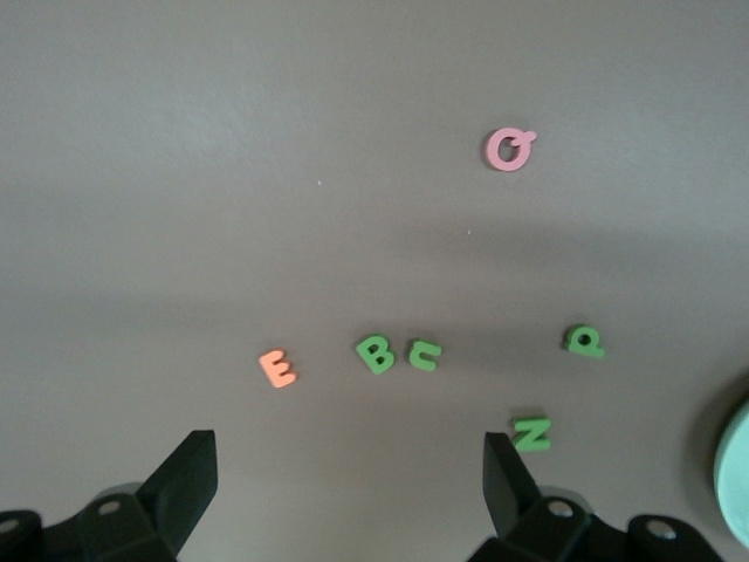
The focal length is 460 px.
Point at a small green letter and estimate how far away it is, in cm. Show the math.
Position in the image: (378, 357)
Opposite edges: (366, 337), (388, 369)
Size in the image = sqrt((388 - 366)**2 + (369 - 337)**2) = 39 px
Real size ~ 3.4 cm
Depth = focal length * real size / size in the image = 460 * 3.4 / 39 = 40.1 cm
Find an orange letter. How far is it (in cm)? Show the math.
Position in the image: (279, 374)
Opposite edges: (269, 351), (286, 384)
Size in the image = sqrt((286 - 269)**2 + (384 - 351)**2) = 37 px
Real size ~ 3.3 cm
Depth = focal length * real size / size in the image = 460 * 3.3 / 37 = 41.0 cm
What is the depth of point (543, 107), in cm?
34.8
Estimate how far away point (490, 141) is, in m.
0.347
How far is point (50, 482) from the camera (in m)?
0.424
